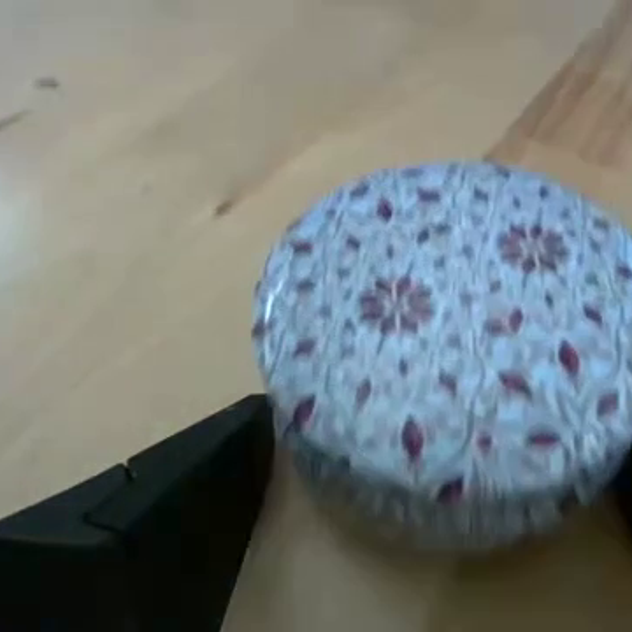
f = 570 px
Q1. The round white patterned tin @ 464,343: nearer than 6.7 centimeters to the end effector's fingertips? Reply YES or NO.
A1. YES.

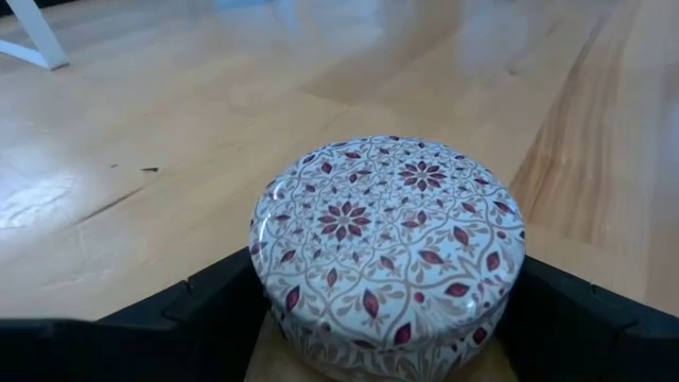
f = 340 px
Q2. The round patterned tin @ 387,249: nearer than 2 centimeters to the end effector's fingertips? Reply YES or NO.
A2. NO.

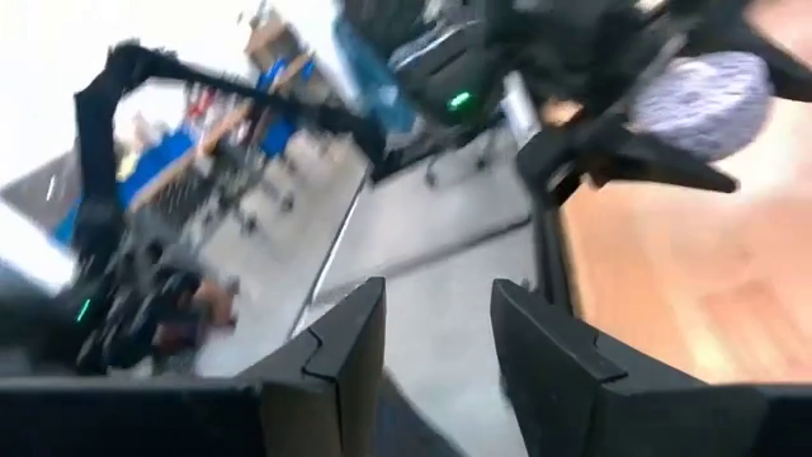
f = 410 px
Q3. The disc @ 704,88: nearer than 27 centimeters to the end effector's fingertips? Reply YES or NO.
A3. YES.

